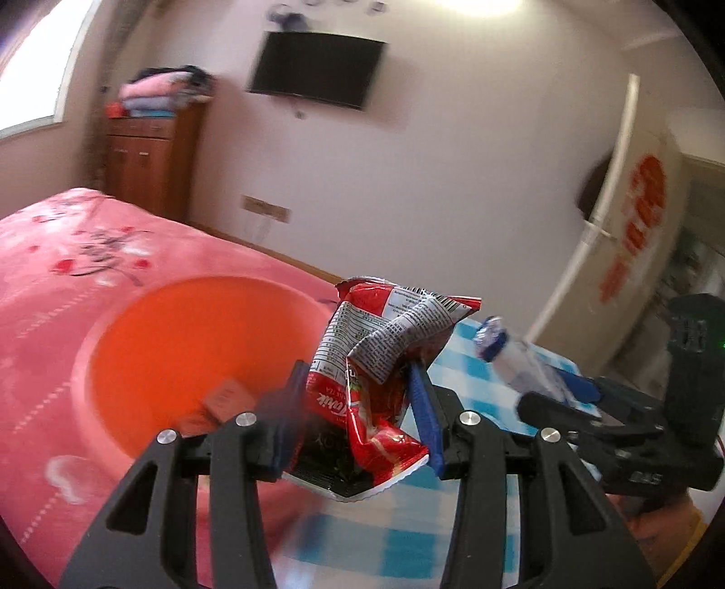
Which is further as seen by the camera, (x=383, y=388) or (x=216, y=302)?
(x=216, y=302)

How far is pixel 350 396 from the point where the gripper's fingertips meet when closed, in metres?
0.03

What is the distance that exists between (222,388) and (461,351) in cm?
41.1

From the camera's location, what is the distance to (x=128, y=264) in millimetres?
517

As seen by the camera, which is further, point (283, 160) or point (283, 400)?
point (283, 160)

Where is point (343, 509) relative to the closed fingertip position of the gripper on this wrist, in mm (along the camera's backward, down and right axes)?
(-78, 171, -14)

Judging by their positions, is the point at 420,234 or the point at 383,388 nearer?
the point at 383,388

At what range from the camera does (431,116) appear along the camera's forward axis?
1.19m

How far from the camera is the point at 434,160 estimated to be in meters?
1.30

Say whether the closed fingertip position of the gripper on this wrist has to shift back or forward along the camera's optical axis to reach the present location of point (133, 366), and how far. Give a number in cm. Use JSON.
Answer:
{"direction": "forward", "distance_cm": 3.9}

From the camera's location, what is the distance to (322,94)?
117.1 cm

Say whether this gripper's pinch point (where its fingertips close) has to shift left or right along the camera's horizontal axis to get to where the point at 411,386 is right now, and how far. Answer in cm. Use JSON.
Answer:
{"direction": "right", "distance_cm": 2.1}

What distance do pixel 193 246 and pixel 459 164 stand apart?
4.218 ft

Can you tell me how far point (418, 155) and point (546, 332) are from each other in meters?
1.13

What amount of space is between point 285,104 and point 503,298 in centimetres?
175.8

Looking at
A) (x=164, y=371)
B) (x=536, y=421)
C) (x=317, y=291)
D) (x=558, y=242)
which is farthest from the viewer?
(x=558, y=242)

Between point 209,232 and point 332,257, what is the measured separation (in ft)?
3.10

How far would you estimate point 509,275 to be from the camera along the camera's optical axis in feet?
4.88

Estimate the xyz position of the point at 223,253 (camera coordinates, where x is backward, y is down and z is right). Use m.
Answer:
(-0.703, -0.118, -0.376)

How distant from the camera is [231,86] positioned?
4.163 ft

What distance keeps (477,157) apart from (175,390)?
1.54 metres

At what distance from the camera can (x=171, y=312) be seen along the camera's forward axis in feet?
0.70

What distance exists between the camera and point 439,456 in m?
0.07

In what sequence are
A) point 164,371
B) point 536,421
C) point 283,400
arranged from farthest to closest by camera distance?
point 164,371 > point 536,421 > point 283,400

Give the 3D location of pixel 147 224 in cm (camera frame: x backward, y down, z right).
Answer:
(-69.1, -23.2, -68.7)

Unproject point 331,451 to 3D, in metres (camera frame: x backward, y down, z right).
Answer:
(-0.092, 0.058, -0.010)

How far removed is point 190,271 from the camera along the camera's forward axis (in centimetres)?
59.2
